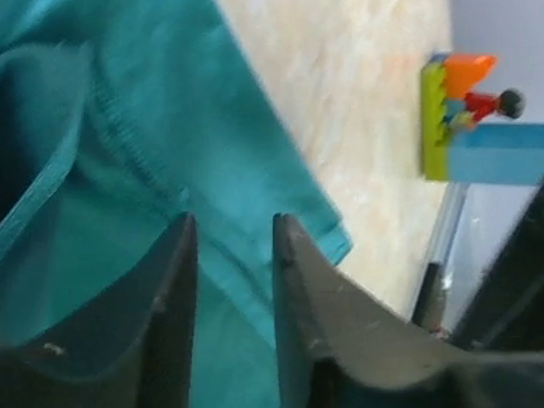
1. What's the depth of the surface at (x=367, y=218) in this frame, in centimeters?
44.2 centimeters
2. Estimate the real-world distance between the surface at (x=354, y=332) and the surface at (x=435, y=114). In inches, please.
19.1 inches
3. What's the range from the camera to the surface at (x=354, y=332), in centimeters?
8.4 centimeters
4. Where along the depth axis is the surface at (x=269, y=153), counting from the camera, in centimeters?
27.5 centimeters
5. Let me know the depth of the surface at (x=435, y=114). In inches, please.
21.5 inches
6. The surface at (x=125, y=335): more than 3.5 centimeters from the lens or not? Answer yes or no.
yes
